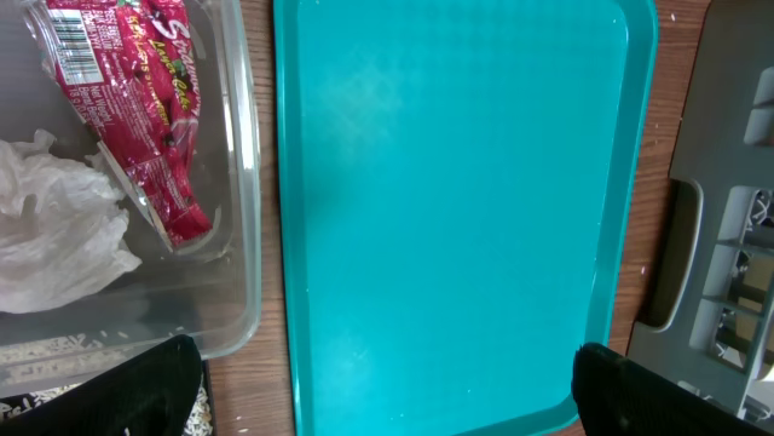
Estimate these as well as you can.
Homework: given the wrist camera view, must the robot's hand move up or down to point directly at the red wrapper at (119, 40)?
Up in the wrist-cam view.
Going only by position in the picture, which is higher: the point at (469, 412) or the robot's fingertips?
The robot's fingertips are higher in the picture.
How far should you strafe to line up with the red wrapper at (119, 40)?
Should be 137mm to the left.
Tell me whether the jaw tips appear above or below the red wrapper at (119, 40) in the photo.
The jaw tips appear below the red wrapper at (119, 40) in the photo.
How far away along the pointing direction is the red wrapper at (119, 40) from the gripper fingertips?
Approximately 147mm.
